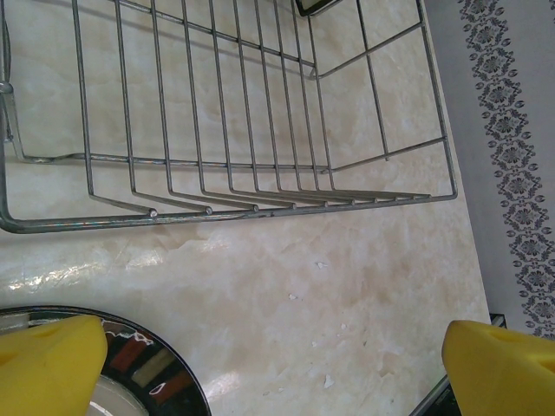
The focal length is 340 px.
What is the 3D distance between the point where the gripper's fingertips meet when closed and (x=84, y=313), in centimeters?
14.5

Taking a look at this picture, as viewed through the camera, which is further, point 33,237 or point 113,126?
point 113,126

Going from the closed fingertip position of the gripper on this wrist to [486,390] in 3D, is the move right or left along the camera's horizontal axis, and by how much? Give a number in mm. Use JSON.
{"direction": "right", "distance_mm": 48}

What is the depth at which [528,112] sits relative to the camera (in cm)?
61.4

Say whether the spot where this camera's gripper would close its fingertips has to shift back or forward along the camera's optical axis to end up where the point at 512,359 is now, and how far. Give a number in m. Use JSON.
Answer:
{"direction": "back", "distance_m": 0.024}

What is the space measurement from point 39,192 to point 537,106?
29.78 inches

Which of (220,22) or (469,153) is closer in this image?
(220,22)

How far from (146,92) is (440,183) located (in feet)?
1.651

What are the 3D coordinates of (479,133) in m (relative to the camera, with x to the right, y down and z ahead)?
(0.415, -0.155, 0.674)

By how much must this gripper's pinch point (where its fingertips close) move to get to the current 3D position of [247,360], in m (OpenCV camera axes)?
(-0.021, 0.090, 0.189)

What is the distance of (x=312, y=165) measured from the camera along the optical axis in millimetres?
372

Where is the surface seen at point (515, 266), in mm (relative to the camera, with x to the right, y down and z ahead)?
(474, 108, 657)

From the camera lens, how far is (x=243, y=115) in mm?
319

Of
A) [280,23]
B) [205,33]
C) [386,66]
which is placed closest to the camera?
[205,33]

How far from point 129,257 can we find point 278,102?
0.214 m

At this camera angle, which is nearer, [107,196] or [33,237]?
[33,237]

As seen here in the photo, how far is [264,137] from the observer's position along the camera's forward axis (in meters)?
0.332

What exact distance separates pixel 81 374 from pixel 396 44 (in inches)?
24.34

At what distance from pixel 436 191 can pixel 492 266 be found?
254mm

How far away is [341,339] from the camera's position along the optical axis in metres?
0.360

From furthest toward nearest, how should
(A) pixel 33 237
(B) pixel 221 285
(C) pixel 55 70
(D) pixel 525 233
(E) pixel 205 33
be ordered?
1. (D) pixel 525 233
2. (E) pixel 205 33
3. (B) pixel 221 285
4. (C) pixel 55 70
5. (A) pixel 33 237

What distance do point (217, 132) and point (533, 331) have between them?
72.0 cm

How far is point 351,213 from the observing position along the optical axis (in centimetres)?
40.6

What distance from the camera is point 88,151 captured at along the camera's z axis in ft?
0.733

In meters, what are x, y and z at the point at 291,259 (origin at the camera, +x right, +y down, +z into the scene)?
(0.019, 0.047, 0.331)

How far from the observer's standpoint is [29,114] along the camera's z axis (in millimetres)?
208

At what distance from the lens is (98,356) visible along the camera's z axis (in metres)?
0.092
